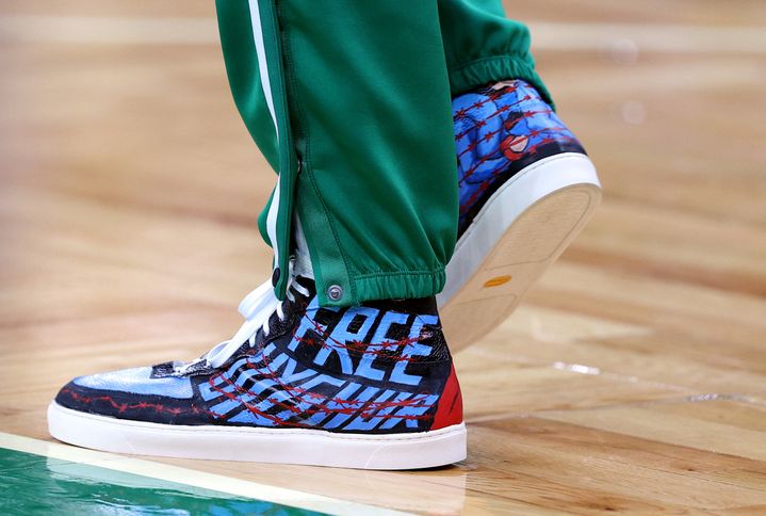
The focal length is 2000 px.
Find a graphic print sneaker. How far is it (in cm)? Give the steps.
Position in the image: (288, 392)
Edges: (48, 412), (454, 376)
Size in pixels = √((454 - 48)² + (412 - 376)²) = 408 px
Real size ≈ 32.8 cm
Depth = focal length × real size / size in pixels = 2000 × 32.8 / 408 = 160.8 cm
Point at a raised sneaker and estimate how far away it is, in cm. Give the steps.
Position in the image: (509, 204)
Edges: (477, 340), (533, 89)
Size in pixels = √((533 - 477)² + (340 - 89)²) = 257 px
Real size ≈ 22.2 cm
Depth = focal length × real size / size in pixels = 2000 × 22.2 / 257 = 172.8 cm
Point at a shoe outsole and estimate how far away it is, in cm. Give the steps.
Position in the image: (259, 444)
Edges: (48, 428), (463, 453)
Size in pixels = √((463 - 48)² + (453 - 428)²) = 416 px
Real size ≈ 33.4 cm
Depth = focal length × real size / size in pixels = 2000 × 33.4 / 416 = 160.6 cm
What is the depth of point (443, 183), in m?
1.595
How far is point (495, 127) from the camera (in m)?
1.739
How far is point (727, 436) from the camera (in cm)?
174.0
